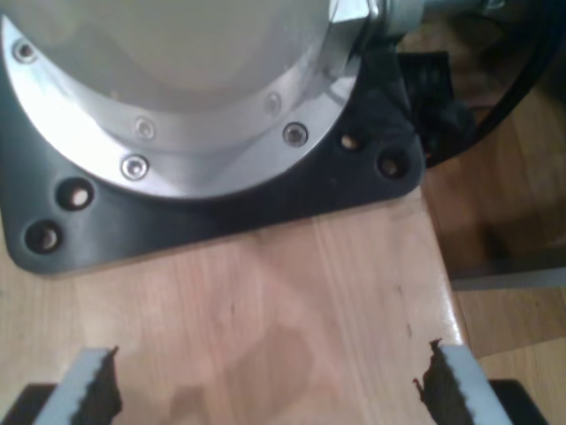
(1) Depth to the table at <292, 291>, please. No need to be exact.
Solution: 0.19 metres.
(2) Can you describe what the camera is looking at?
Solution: The camera looks down at a round silver metal base bolted to a plate with holes in its corners, sitting on a light wooden surface. A dark cable runs along the right side, and a lower wooden surface shows beyond the edge. The tips of two gripper fingers poke in at the bottom corners.
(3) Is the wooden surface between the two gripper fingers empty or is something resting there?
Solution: Empty
(4) Estimate the distance between the camera and point <356, 150>. No need to be exact.
Solution: 0.19 metres.
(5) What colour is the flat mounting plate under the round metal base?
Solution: The mounting plate is black.
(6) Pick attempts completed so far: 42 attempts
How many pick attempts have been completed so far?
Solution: 42 attempts
(7) Estimate the camera's range to point <116, 226>. No need to be exact.
Solution: 0.18 metres.
